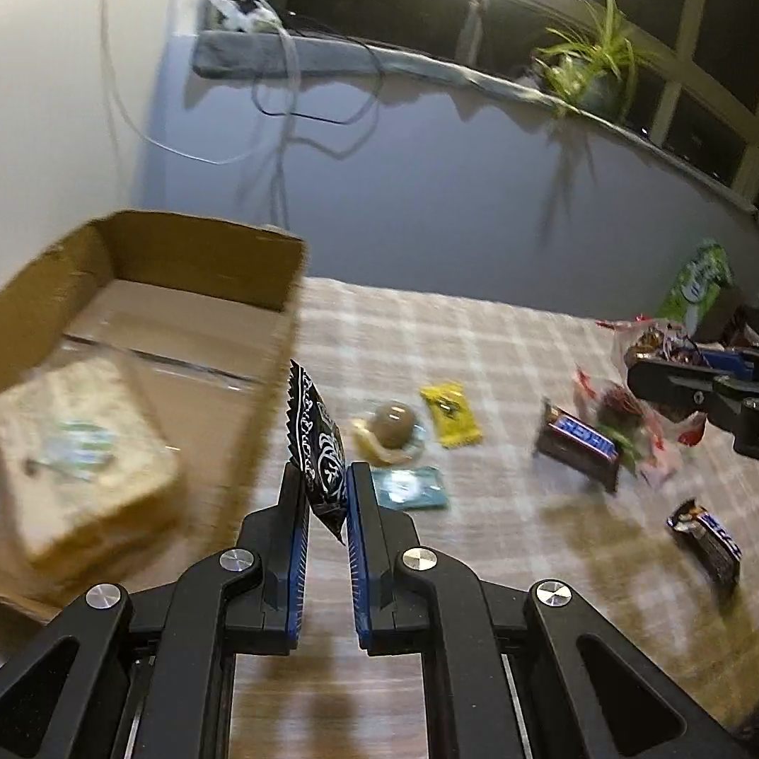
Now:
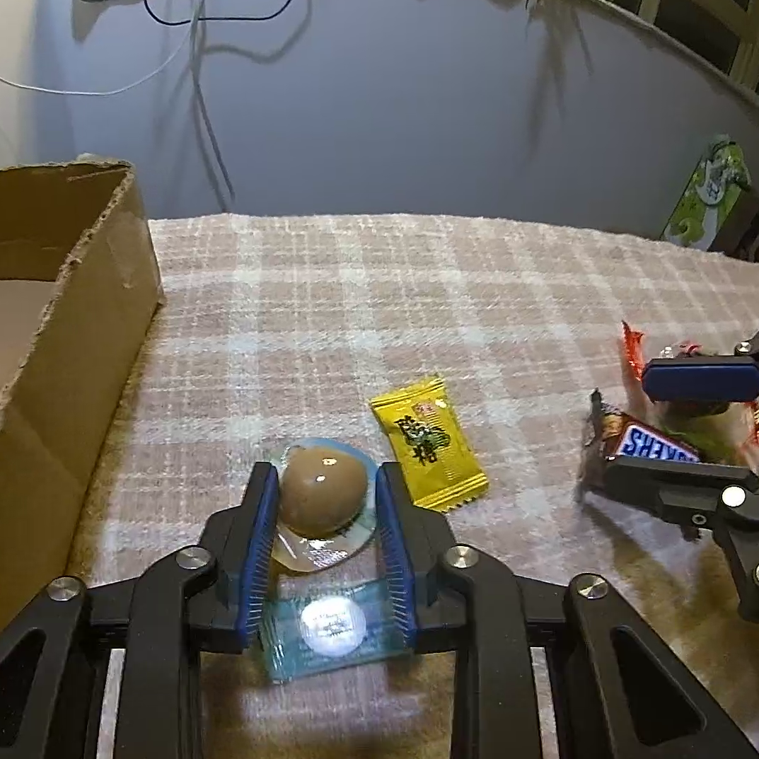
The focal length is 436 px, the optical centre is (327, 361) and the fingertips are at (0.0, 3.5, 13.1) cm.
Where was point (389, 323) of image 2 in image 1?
[429, 354]
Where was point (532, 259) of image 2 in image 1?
[518, 329]
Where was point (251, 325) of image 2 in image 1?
[352, 343]
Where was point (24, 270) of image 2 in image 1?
[196, 287]
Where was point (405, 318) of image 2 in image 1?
[438, 353]
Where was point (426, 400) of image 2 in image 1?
[450, 391]
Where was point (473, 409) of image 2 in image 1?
[477, 402]
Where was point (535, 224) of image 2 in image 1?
[526, 309]
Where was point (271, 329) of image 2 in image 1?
[365, 348]
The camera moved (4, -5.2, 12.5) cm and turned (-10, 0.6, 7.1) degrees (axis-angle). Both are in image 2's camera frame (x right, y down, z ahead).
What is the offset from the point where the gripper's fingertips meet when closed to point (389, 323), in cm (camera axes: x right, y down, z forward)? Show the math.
In image 1: (429, 354)
Lens distortion: small
Without the rotation = (429, 354) rotated by (10, -0.6, -7.1) degrees = (420, 265)
Disparity in y = 265 - 323 = -58 px
Pixels from centre = 265 - 361 = -96 px
Depth = (focal length * move down - pixels from centre * move ahead) / disparity = (436 * (-5.2) - (-96) * 12.5) / (-58) = (-2267.2 - (-1200)) / (-58) = -1067.2 / (-58) = 18.4 cm
Right of the camera = (x - centre x) * depth / focal length = (389 - 327) * 18.4 / 436 = 2.6 cm
Down from the camera = (y - centre y) * depth / focal length = (323 - 361) * 18.4 / 436 = -1.6 cm
From the fingertips = (right, down, depth) - fingertips = (2.6, -1.6, 18.4) - (0.0, 3.5, 13.1) = (2.6, -5.1, 5.3) cm
Would the fingertips close on that exact spot? no
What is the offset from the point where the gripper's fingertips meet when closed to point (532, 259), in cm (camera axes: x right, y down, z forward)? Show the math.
In image 1: (518, 329)
Lens distortion: too large to triangulate
Depth: about 22.0 cm
Right of the camera: about 11.5 cm
Down from the camera: about -5.7 cm
From the fingertips = (right, down, depth) - fingertips = (11.5, -5.7, 22.0) - (0.0, 3.5, 13.1) = (11.5, -9.2, 8.9) cm
Would the fingertips close on that exact spot? no
